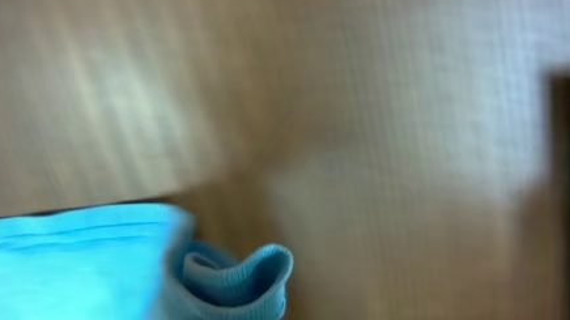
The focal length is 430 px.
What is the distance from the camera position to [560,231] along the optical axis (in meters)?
0.19

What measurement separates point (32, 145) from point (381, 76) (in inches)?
5.58

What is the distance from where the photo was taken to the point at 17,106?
158 millimetres

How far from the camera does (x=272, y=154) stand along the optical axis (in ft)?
0.57

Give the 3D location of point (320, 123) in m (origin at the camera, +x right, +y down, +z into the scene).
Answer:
(0.014, -0.014, 0.171)

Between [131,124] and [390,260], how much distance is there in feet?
0.41

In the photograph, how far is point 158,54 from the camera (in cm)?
15.8

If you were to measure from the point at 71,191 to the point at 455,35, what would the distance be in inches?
6.44

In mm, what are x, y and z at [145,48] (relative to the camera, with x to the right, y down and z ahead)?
(-53, -42, 157)

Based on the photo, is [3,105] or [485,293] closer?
[3,105]

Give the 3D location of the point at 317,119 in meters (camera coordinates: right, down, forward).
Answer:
(0.012, -0.016, 0.170)

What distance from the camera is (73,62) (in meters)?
0.16

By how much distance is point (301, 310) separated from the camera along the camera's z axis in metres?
0.20

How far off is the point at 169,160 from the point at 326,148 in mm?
64

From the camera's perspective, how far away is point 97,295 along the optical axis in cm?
18.0

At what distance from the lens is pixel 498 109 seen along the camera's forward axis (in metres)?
0.17

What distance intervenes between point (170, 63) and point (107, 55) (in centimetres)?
2.4

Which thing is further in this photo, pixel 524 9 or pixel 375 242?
pixel 375 242

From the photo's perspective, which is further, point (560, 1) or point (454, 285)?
point (454, 285)

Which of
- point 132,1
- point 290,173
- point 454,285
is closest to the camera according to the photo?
point 132,1

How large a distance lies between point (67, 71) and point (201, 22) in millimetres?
55

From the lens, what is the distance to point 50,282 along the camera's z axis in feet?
0.58

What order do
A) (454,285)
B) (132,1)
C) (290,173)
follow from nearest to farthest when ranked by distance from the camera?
(132,1), (290,173), (454,285)
